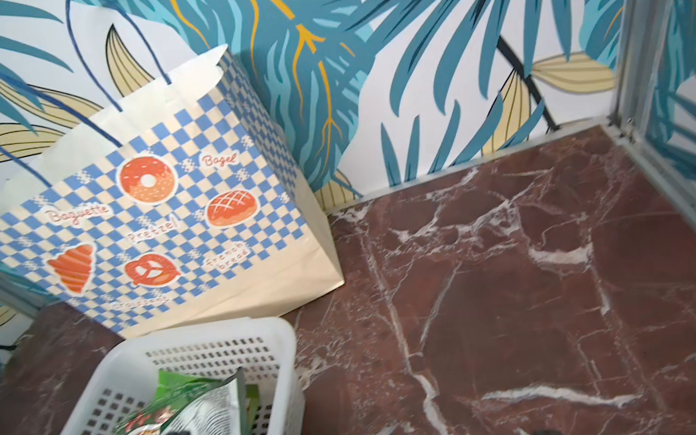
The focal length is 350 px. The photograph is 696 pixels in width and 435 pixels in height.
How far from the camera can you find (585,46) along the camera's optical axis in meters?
0.49

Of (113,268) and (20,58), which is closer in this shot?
(113,268)

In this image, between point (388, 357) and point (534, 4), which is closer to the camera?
point (388, 357)

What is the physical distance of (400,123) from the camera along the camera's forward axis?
557 millimetres

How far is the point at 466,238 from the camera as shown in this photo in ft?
1.54

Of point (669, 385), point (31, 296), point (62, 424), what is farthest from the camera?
point (31, 296)

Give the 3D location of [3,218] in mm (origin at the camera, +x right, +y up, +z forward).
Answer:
(-318, -3, 338)

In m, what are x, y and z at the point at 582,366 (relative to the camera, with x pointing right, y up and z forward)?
(0.221, -0.131, 0.319)

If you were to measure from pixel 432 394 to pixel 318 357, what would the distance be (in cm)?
14.9

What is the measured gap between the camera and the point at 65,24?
1.546ft

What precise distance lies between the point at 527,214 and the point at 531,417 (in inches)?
9.42

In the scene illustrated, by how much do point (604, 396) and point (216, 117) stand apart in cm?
41.9

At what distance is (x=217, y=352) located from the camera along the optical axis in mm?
399

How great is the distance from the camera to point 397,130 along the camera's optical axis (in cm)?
56.4

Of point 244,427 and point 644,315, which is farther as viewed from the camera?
point 644,315

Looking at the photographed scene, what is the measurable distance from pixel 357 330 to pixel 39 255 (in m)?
0.34

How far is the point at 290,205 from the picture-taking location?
0.41m

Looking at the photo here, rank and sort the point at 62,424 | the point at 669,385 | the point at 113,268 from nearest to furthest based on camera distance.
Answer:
the point at 669,385, the point at 113,268, the point at 62,424

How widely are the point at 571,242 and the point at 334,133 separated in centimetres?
35.6

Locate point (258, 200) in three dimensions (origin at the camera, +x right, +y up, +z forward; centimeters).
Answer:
(-9.6, 1.5, 38.9)

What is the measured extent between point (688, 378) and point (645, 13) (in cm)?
39.7

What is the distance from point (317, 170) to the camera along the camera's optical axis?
0.60 metres

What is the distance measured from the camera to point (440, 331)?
39.4cm
